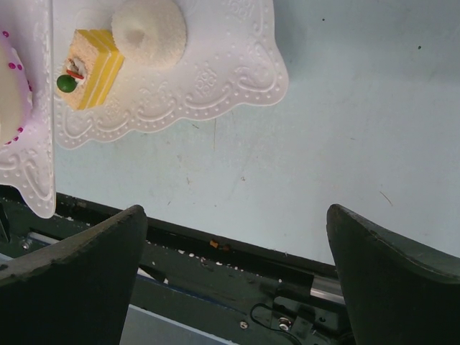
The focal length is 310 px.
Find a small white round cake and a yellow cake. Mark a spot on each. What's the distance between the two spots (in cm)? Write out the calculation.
Small white round cake: at (149, 28), depth ≈ 22.4 cm
Yellow cake: at (95, 53), depth ≈ 24.1 cm
Gap in the image plane ≈ 4.9 cm
Depth gap = 24.1 - 22.4 = 1.7 cm
Total distance = √(gap in the image plane² + depth gap²) = √(4.9² + 1.7²) = 5.2 cm
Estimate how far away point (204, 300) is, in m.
0.36
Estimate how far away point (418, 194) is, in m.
0.23
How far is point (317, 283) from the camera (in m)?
0.31
